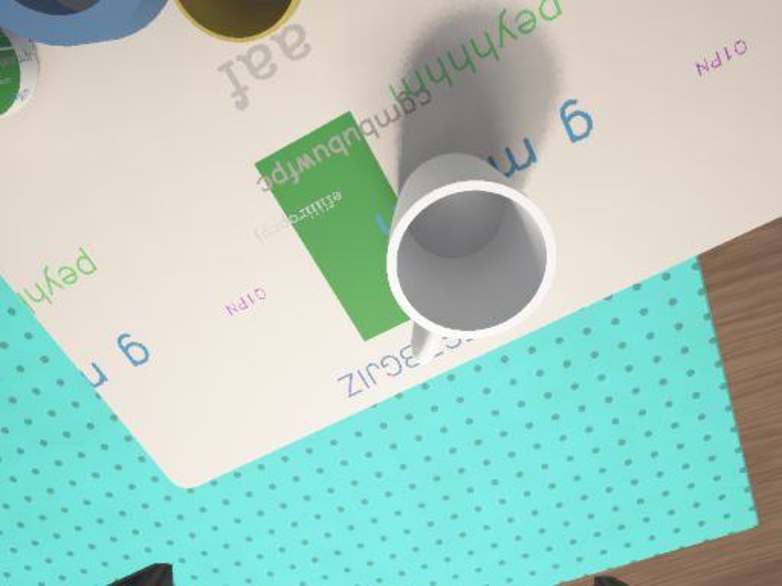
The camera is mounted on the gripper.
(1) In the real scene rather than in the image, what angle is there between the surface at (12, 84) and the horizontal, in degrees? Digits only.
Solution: 90
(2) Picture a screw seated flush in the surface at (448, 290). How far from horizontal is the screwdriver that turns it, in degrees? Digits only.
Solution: 4
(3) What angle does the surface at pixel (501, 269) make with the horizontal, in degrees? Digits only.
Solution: 85
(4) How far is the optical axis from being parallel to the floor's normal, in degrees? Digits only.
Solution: 23
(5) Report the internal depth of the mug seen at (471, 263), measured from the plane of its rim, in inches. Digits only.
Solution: 4
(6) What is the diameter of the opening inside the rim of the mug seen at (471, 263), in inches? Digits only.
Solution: 3
